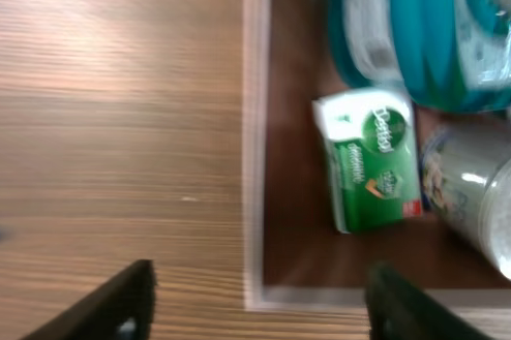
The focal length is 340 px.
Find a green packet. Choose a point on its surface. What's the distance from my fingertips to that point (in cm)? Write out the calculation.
Where the fingertips would meet: pixel (258, 276), depth ≈ 9.5 cm
Green packet: pixel (363, 116), depth ≈ 19.9 cm
Ahead = object depth − fingertip depth = 19.9 − 9.5 = 10.4 cm
Right of the fingertips ≈ 6.1 cm
Down from the fingertips ≈ -5.8 cm
Total distance = √(ahead² + right² + down²) = √(10.4² + 6.1² + (-5.8)²) = 13.4 cm
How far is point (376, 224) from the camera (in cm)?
21.7
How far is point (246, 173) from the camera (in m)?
0.23
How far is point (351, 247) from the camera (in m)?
0.20
